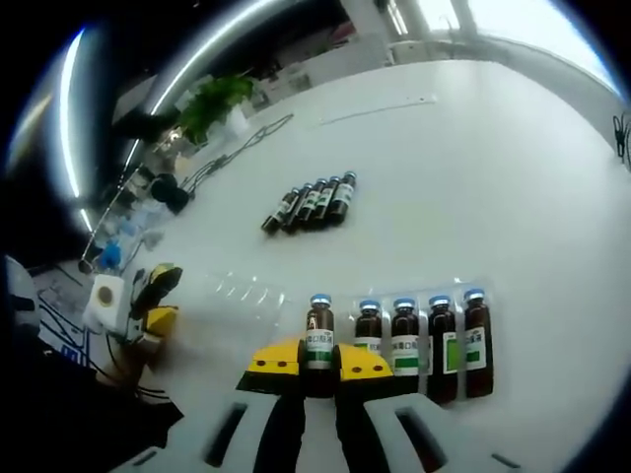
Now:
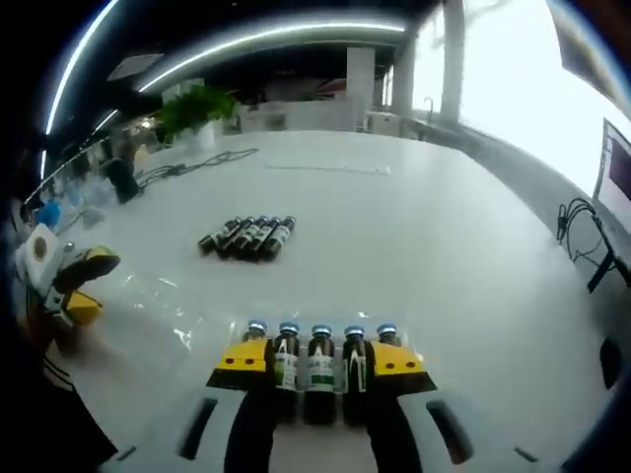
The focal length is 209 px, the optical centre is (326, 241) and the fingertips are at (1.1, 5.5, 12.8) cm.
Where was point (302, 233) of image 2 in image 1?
[366, 187]
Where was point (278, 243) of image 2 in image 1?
[344, 204]
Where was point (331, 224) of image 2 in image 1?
[393, 169]
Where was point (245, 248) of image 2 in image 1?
[310, 219]
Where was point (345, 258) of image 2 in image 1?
[417, 205]
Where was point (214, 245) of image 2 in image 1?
[278, 224]
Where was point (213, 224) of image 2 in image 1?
[271, 203]
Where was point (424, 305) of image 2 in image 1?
[507, 254]
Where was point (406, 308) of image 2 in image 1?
[491, 261]
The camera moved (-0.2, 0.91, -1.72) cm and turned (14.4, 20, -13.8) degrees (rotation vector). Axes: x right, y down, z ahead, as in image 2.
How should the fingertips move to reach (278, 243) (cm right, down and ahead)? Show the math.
Match in image 1: (344, 204)
Lens distortion: too large to triangulate
Depth ≈ 22.1 cm
Right of the camera ≈ -5.2 cm
Down from the camera ≈ 0.3 cm
From the fingertips = (right, down, depth) - fingertips = (-5.2, 0.3, 22.1) - (1.1, 5.5, 12.8) = (-6.3, -5.2, 9.3) cm
Between the fingers? no
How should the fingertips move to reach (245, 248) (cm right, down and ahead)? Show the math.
Match in image 1: (310, 219)
Lens distortion: too large to triangulate
Depth ≈ 21.7 cm
Right of the camera ≈ -9.0 cm
Down from the camera ≈ 0.8 cm
From the fingertips = (right, down, depth) - fingertips = (-9.0, 0.8, 21.7) - (1.1, 5.5, 12.8) = (-10.1, -4.7, 8.9) cm
Between the fingers? no
